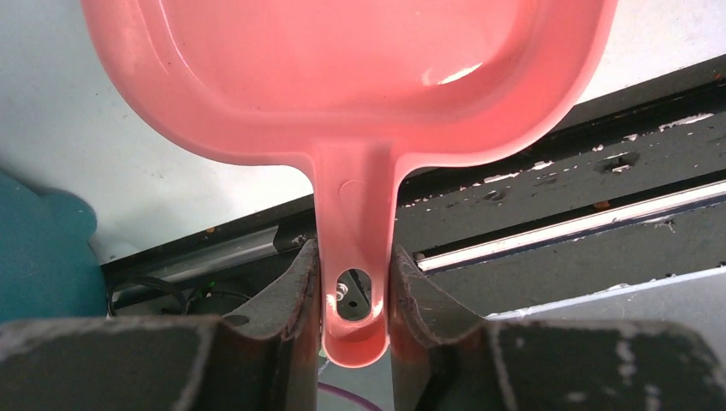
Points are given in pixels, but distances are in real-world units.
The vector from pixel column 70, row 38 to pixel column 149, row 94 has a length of twelve centimetres.
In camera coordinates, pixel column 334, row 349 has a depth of fourteen centimetres.
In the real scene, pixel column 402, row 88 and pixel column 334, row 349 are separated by ten centimetres, point to point.
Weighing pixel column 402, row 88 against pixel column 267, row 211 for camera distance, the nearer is pixel column 402, row 88.
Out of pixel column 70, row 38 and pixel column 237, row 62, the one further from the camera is pixel column 70, row 38.
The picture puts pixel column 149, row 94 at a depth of eleven centimetres.
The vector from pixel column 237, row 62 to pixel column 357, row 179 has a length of six centimetres.
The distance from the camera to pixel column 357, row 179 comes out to twelve centimetres.
